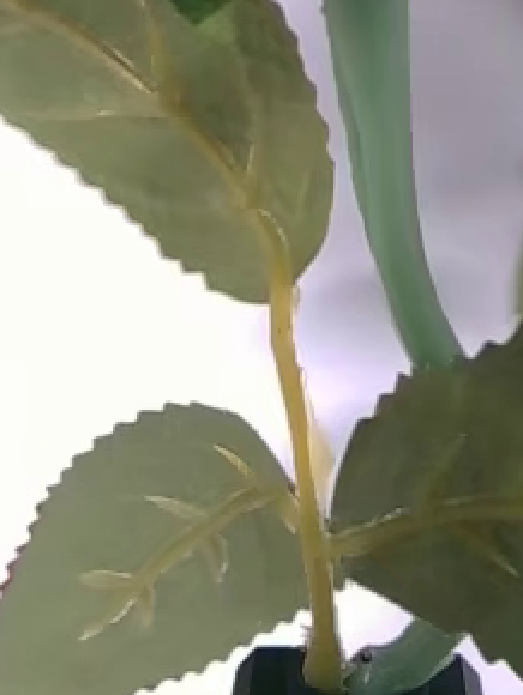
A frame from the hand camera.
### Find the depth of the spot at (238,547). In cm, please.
10.2 centimeters

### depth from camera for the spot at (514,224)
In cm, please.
16.9 centimeters

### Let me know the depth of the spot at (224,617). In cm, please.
10.3 centimeters

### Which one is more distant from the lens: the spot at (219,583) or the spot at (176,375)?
The spot at (176,375)

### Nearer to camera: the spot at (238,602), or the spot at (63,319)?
The spot at (238,602)

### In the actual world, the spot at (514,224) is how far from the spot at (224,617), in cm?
9.6 centimeters

